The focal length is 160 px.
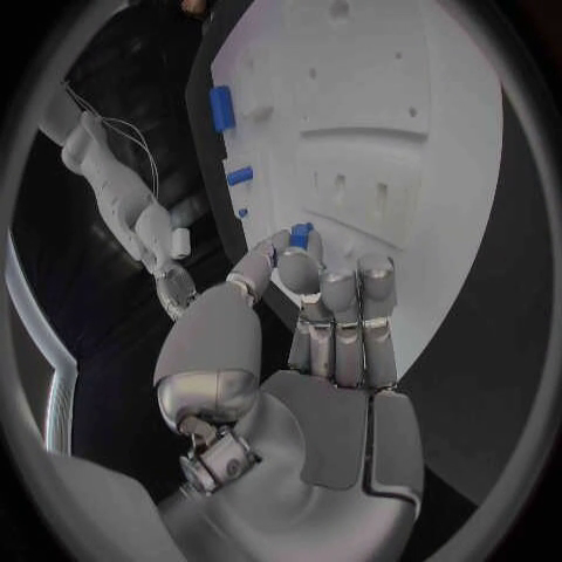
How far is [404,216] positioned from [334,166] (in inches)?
2.57

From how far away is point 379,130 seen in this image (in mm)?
78

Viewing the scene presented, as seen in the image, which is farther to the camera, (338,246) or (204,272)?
(204,272)

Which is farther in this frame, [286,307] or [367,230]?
[286,307]

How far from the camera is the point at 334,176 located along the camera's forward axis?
0.122 m

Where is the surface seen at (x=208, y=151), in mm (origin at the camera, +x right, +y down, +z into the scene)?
(-213, -289, 360)

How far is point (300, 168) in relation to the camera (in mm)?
148

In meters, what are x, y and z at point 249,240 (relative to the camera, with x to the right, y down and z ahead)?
(-0.079, -0.072, 0.351)

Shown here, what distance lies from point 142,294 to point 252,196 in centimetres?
134.0

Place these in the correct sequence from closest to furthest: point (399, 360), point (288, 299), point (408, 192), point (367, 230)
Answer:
point (408, 192) → point (367, 230) → point (399, 360) → point (288, 299)

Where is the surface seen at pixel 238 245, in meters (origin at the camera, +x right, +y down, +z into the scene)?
(-0.143, -0.086, 0.471)

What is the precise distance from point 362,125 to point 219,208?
499 millimetres

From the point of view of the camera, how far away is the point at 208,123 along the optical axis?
289 millimetres

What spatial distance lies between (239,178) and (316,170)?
115 millimetres

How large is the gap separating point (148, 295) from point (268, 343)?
3.583ft

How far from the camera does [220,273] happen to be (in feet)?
3.562

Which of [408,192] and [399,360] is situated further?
[399,360]

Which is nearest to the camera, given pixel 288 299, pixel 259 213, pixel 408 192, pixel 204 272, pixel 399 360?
pixel 408 192

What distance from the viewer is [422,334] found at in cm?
11.6

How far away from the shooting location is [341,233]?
0.152 metres

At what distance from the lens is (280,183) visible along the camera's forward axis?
19.1cm

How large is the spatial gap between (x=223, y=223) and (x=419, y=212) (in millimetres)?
549

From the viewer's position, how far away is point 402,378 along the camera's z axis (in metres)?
0.158
